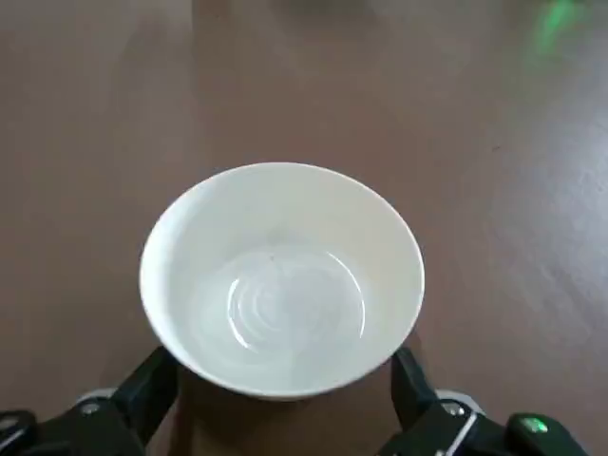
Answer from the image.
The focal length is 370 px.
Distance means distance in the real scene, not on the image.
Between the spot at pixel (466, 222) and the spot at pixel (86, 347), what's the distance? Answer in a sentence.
The distance from the spot at pixel (466, 222) to the spot at pixel (86, 347) is 229 millimeters.
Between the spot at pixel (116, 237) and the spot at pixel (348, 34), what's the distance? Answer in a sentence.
The distance from the spot at pixel (116, 237) to the spot at pixel (348, 34) is 341 millimeters.
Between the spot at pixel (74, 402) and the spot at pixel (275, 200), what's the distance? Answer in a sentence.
The distance from the spot at pixel (74, 402) to the spot at pixel (275, 200) is 124 millimeters.
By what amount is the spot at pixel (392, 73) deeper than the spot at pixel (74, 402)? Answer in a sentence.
The depth of the spot at pixel (392, 73) exceeds that of the spot at pixel (74, 402) by 208 millimeters.
